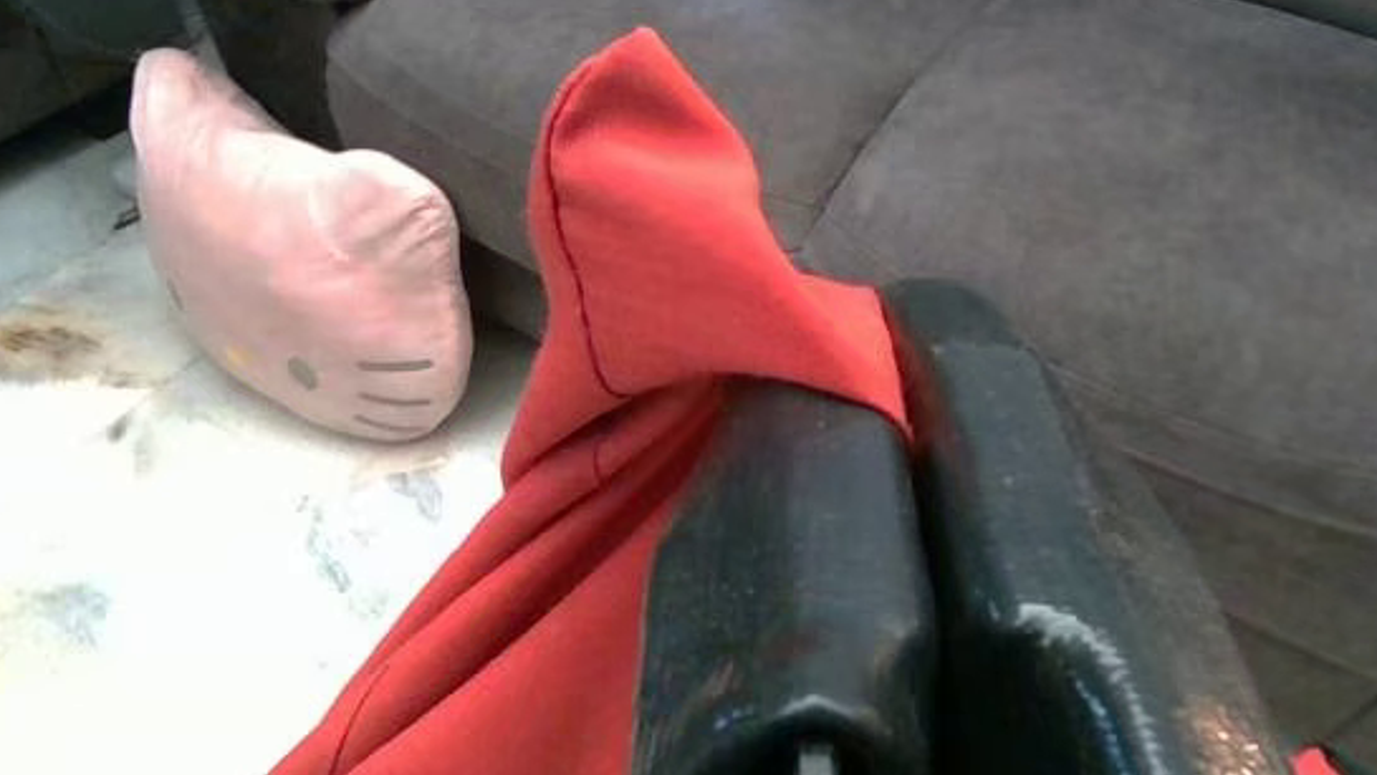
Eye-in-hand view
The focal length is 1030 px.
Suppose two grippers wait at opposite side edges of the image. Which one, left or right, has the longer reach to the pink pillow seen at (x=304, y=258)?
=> right
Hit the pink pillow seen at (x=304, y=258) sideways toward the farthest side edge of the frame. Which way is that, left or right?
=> right
